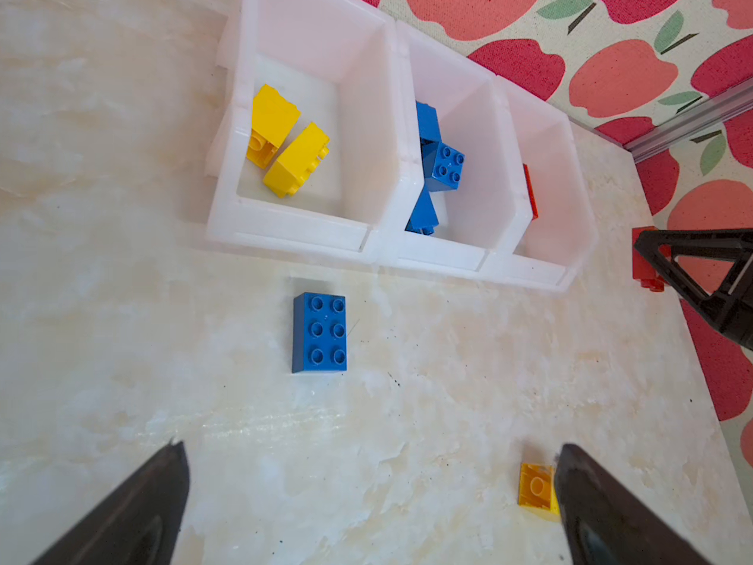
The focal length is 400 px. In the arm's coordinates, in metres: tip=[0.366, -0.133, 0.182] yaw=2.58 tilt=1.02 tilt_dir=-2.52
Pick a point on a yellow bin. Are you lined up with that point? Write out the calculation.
Yellow bin: at (296, 239)
Where the gripper would land if lowered straight down: (207, 451)
Error right in the image ≈ 0.030 m
Error up in the image ≈ 0.116 m
Image right, in the arm's axes = (cos(yaw), sin(yaw)) = (cos(2.58), sin(2.58)) = (-0.846, 0.533)
Image up, in the arm's axes = (-sin(yaw), cos(yaw)) = (-0.533, -0.846)
Move = error right * image right + error up * image up = 0.030 * (-0.846, 0.533) + 0.116 * (-0.533, -0.846) = (-0.087, -0.082) m
Target = tip + move = (0.366, -0.133) + (-0.087, -0.082) = (0.279, -0.215) m
Length of the move = sqrt((-0.087)^2 + (-0.082)^2) = 0.120 m
Lined up (within 0.02 m)? 0.120 >= 0.02, so no
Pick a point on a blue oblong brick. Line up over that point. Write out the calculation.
Blue oblong brick: at (318, 332)
Where the gripper would land if lowered straight down: (207, 451)
Error right in the image ≈ 0.056 m
Error up in the image ≈ 0.065 m
Image right, in the arm's axes = (cos(yaw), sin(yaw)) = (cos(2.58), sin(2.58)) = (-0.846, 0.533)
Image up, in the arm's axes = (-sin(yaw), cos(yaw)) = (-0.533, -0.846)
Move = error right * image right + error up * image up = 0.056 * (-0.846, 0.533) + 0.065 * (-0.533, -0.846) = (-0.082, -0.025) m
Target = tip + move = (0.366, -0.133) + (-0.082, -0.025) = (0.284, -0.158) m
Length of the move = sqrt((-0.082)^2 + (-0.025)^2) = 0.086 m
Lined up before the move (within 0.02 m)? 0.086 >= 0.02, so no
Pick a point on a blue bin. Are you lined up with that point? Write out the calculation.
Blue bin: at (445, 256)
Where the gripper would land if lowered straight down: (207, 451)
Error right in the image ≈ 0.157 m
Error up in the image ≈ 0.131 m
Image right, in the arm's axes = (cos(yaw), sin(yaw)) = (cos(2.58), sin(2.58)) = (-0.846, 0.533)
Image up, in the arm's axes = (-sin(yaw), cos(yaw)) = (-0.533, -0.846)
Move = error right * image right + error up * image up = 0.157 * (-0.846, 0.533) + 0.131 * (-0.533, -0.846) = (-0.203, -0.027) m
Target = tip + move = (0.366, -0.133) + (-0.203, -0.027) = (0.163, -0.160) m
Length of the move = sqrt((-0.203)^2 + (-0.027)^2) = 0.205 m
Lined up (within 0.02 m)? 0.205 >= 0.02, so no
